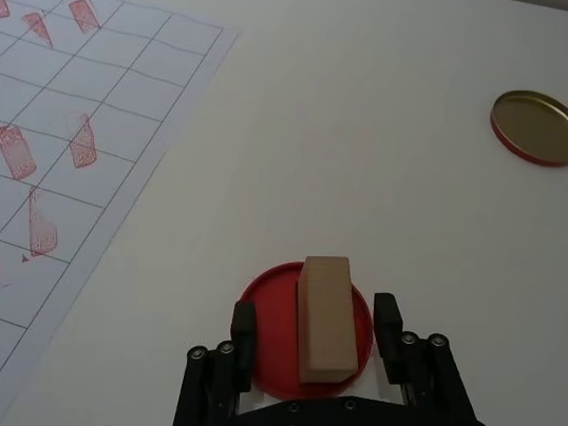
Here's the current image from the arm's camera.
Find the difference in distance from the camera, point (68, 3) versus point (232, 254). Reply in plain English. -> Just about 7.5 cm.
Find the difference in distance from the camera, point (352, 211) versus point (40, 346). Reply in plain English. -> Just about 4.6 cm.
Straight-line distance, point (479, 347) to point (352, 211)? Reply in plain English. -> They're about 9.5 cm apart.
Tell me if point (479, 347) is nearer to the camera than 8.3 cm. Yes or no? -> No
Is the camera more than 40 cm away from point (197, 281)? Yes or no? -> No
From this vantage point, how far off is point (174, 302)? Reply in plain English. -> I'd estimate 20.3 cm.
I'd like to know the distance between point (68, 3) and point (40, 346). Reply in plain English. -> It comes to 23.3 cm.
